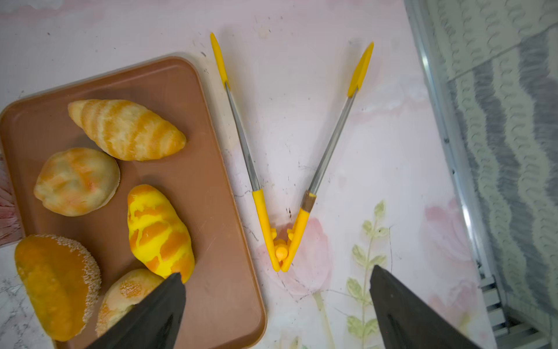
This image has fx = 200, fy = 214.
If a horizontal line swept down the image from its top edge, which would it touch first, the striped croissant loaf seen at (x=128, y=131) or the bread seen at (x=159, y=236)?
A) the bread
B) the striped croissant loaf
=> B
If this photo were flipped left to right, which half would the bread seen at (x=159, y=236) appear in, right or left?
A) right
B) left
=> A
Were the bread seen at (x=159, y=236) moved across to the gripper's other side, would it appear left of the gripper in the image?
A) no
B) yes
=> A
